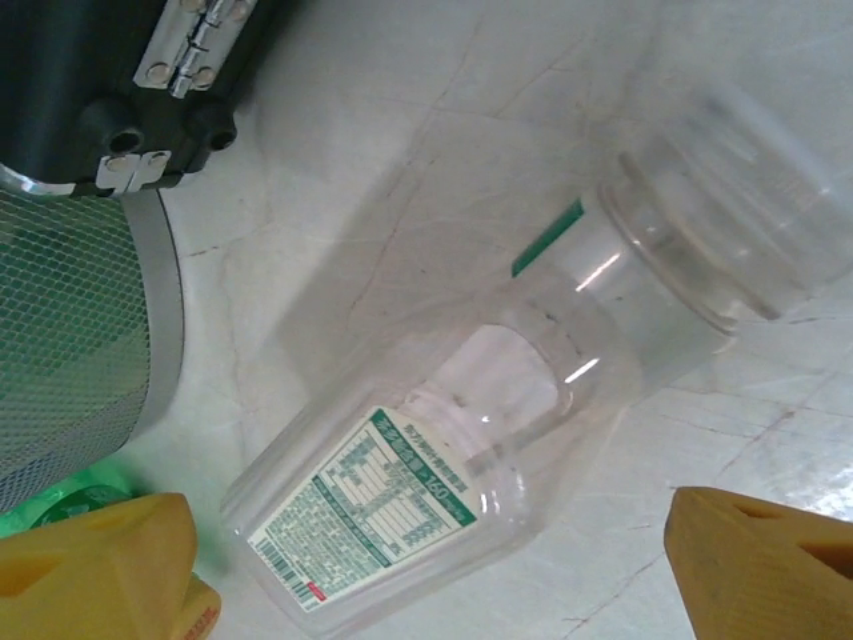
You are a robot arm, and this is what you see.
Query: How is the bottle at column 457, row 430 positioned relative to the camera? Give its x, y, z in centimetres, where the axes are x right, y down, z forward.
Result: (0.7, 2.1, 10.2)
